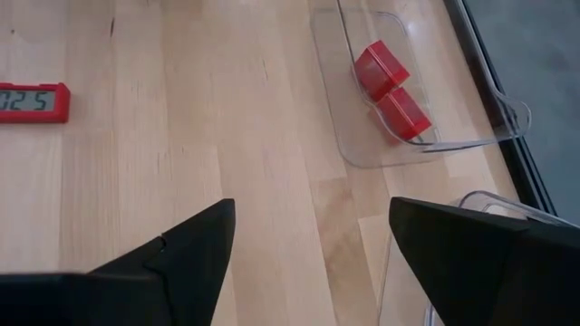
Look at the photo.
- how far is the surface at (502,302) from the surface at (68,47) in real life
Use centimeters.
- 39.4 centimeters
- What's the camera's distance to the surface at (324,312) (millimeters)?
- 287 millimeters
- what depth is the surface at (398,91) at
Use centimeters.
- 32.9 centimeters
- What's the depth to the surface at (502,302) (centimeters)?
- 5.9 centimeters
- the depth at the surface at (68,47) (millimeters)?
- 303 millimeters
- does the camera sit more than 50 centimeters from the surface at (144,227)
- no
